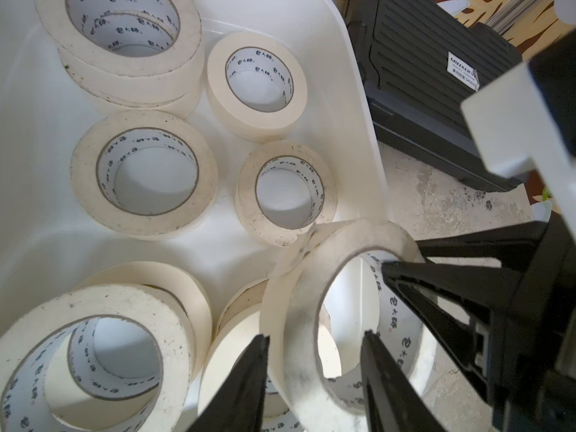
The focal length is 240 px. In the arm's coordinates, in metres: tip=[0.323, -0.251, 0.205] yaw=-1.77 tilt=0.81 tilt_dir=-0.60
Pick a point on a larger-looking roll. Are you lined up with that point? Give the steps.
Larger-looking roll: pixel (327, 404)
Spot straight below the gripper: (304, 339)
Error right in the image ≈ 0.013 m
Error up in the image ≈ -0.029 m
Image right, in the arm's axes = (cos(yaw), sin(yaw)) = (cos(-1.77), sin(-1.77)) = (-0.198, -0.980)
Image up, in the arm's axes = (-sin(yaw), cos(yaw)) = (0.980, -0.198)
Move = error right × image right + error up × image up = 0.013 × (-0.198, -0.980) + (-0.029) × (0.980, -0.198) = (-0.031, -0.007) m
New position = tip + move = (0.323, -0.251) + (-0.031, -0.007) = (0.292, -0.258) m
Length of the move = √((-0.031)² + (-0.007)²) = 0.032 m
Lined up (within 0.02 m)? 0.032 ≥ 0.02, so no
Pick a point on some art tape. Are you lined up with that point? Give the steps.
Art tape: pixel (282, 155)
Spot straight below the gripper: (304, 339)
Error right in the image ≈ 0.017 m (measured in the arm's xy plane; from this camera angle, the point appears left of the landing spot)
Error up in the image ≈ 0.153 m
Image right, in the arm's axes = (cos(yaw), sin(yaw)) = (cos(-1.77), sin(-1.77)) = (-0.198, -0.980)
Image up, in the arm's axes = (-sin(yaw), cos(yaw)) = (0.980, -0.198)
Move = error right × image right + error up × image up = 0.017 × (-0.198, -0.980) + 0.153 × (0.980, -0.198) = (0.147, -0.047) m
New position = tip + move = (0.323, -0.251) + (0.147, -0.047) = (0.470, -0.298) m
Length of the move = √(0.147² + (-0.047)²) = 0.154 m
Lined up (within 0.02 m)? 0.154 ≥ 0.02, so no
